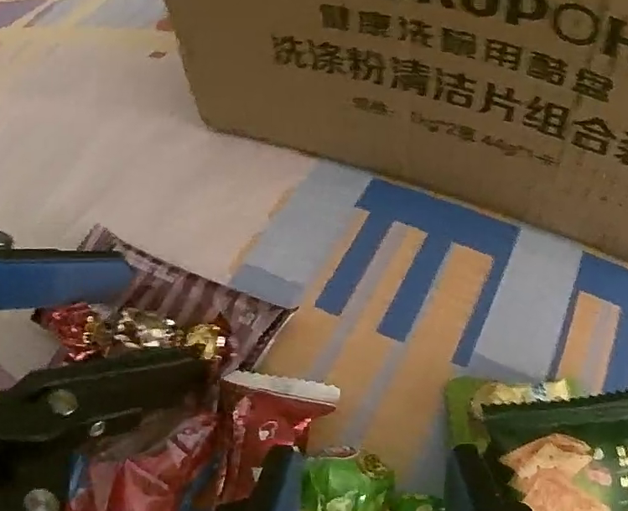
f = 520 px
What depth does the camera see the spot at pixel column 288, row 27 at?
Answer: Around 6.4 in.
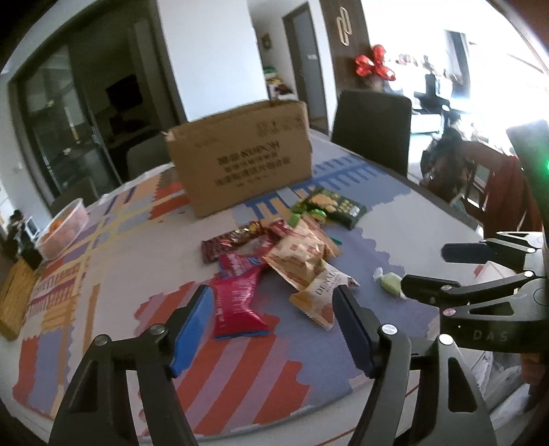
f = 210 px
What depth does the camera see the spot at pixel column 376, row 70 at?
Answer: Around 68.7 in.
